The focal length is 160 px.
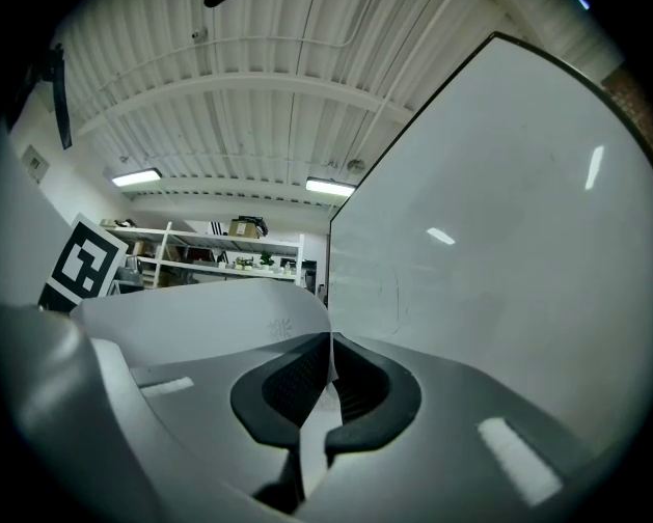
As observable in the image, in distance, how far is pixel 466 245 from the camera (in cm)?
23.0

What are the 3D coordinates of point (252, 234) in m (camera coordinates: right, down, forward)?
(-0.986, -0.363, 1.967)

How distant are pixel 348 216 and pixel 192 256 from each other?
2728 mm

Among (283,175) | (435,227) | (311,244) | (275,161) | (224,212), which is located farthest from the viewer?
(311,244)

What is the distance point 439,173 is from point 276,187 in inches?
98.13

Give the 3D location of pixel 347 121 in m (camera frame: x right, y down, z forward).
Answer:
(0.210, -1.468, 1.297)

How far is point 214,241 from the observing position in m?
1.940

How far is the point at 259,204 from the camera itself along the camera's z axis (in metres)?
2.620

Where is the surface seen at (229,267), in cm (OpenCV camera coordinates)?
(-126.4, 8.2, 187.5)

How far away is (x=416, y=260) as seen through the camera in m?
0.352

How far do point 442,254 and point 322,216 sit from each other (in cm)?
274.2

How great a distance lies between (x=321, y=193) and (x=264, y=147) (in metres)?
1.128

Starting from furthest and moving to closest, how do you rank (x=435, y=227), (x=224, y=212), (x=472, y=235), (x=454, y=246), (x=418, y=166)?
1. (x=224, y=212)
2. (x=418, y=166)
3. (x=435, y=227)
4. (x=454, y=246)
5. (x=472, y=235)

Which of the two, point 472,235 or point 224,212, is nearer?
point 472,235

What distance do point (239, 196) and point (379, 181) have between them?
2859 mm

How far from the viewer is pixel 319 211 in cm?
286.5

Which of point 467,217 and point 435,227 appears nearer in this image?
point 467,217

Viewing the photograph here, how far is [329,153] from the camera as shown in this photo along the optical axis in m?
1.720

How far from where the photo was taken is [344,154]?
172.4 centimetres

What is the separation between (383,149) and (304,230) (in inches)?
81.74

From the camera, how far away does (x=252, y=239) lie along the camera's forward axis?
6.233 feet

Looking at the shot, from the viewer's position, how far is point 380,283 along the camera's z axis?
19.14 inches

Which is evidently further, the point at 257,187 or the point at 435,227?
the point at 257,187
